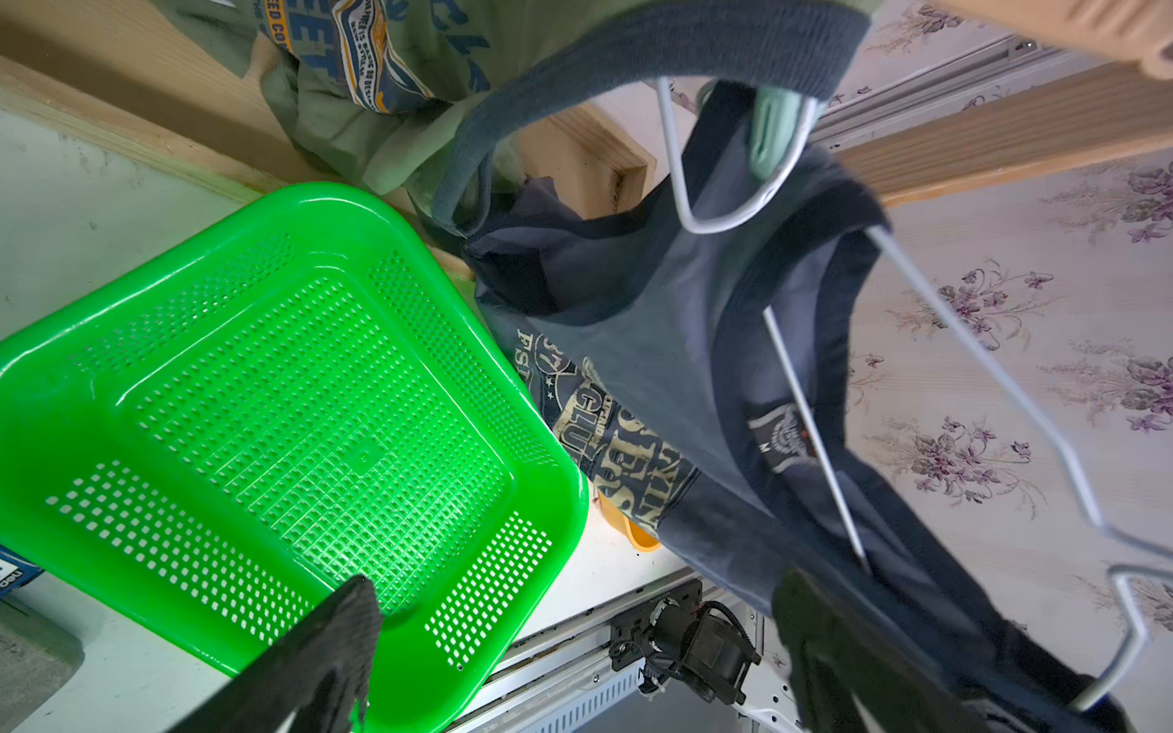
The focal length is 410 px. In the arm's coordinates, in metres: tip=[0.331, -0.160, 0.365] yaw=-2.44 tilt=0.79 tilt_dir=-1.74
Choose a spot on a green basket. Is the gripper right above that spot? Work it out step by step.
Green basket: at (275, 426)
Spot straight below the gripper: (345, 425)
Gap right in the picture ≈ -0.051 m
Gap up in the picture ≈ 0.004 m
Picture right, in the arm's axes = (cos(yaw), sin(yaw)) = (cos(-2.44), sin(-2.44)) = (-0.764, -0.645)
Picture up, in the arm's axes = (-sin(yaw), cos(yaw)) = (0.645, -0.764)
Move = gap right × picture right + gap up × picture up = -0.051 × (-0.764, -0.645) + 0.004 × (0.645, -0.764) = (0.042, 0.030) m
Target = tip + move = (0.331, -0.160) + (0.042, 0.030) = (0.373, -0.130) m
Distance to move = √(0.042² + 0.030²) = 0.052 m
Lined up (within 0.02 m)? 0.052 ≥ 0.02, so no
